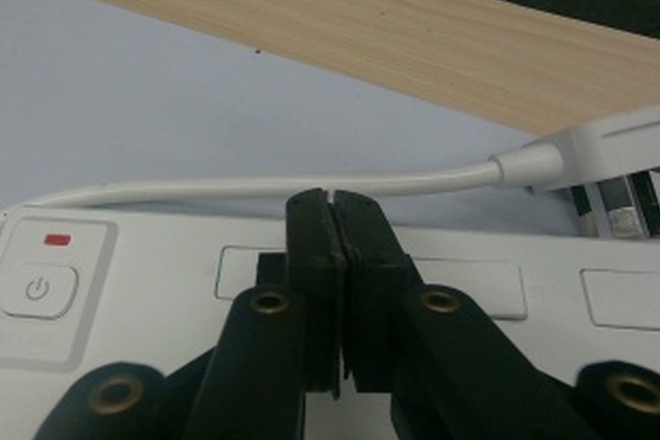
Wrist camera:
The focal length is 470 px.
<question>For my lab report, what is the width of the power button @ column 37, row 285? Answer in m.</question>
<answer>Measured across, the power button @ column 37, row 285 comes to 0.013 m.</answer>
